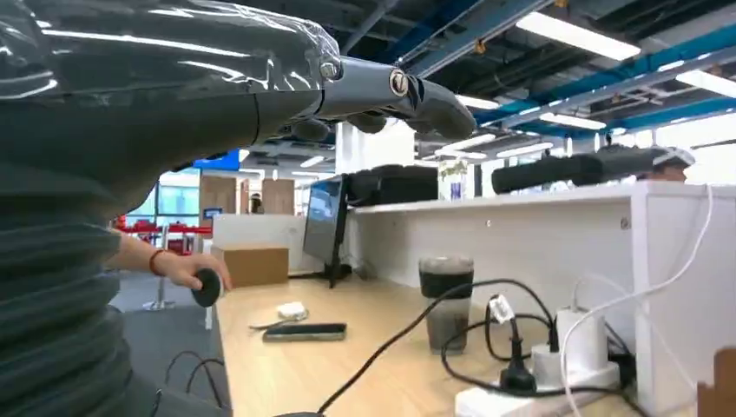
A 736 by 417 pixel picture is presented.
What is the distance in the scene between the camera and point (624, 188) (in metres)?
0.410

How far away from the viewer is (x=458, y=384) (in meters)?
0.459
